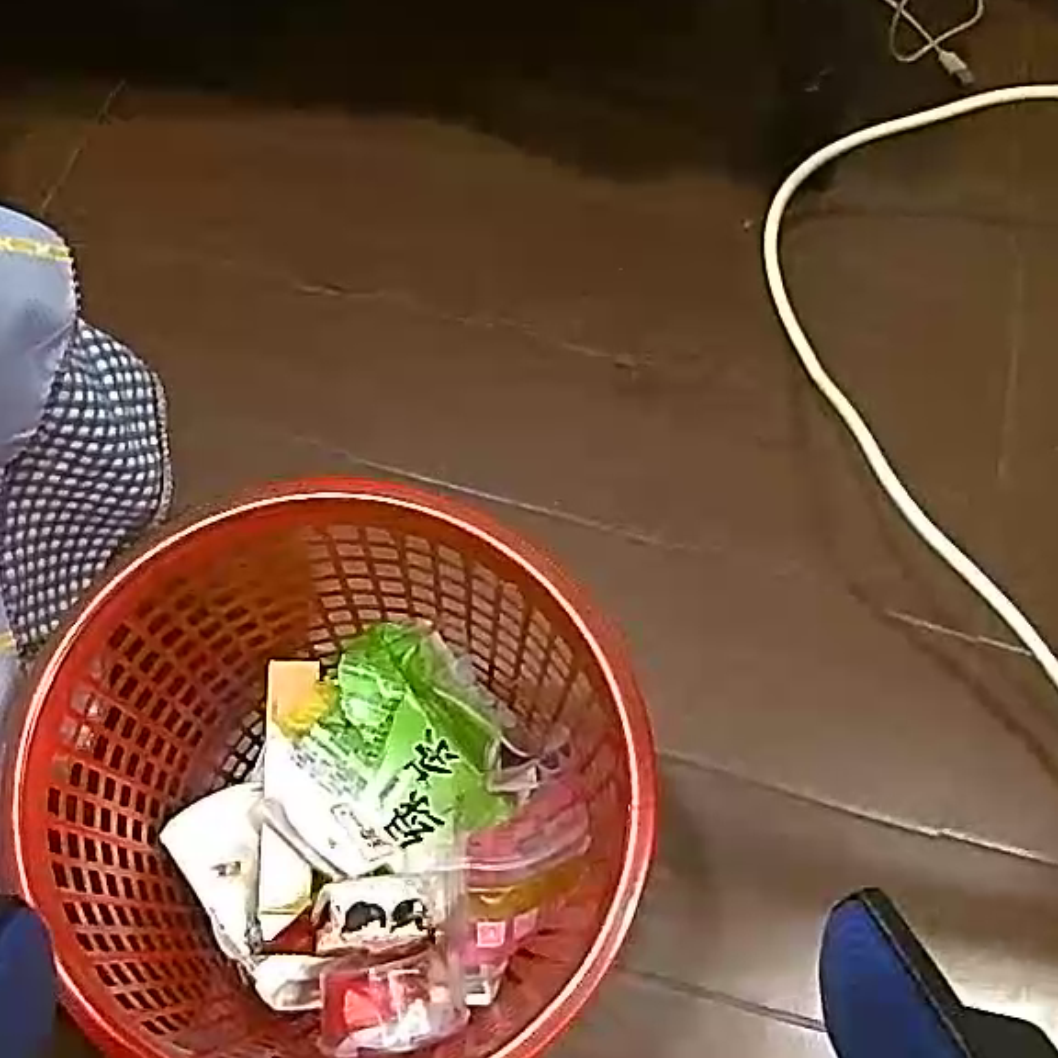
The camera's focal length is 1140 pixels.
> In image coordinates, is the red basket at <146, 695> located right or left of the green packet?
left
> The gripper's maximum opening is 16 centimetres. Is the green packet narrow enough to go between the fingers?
yes
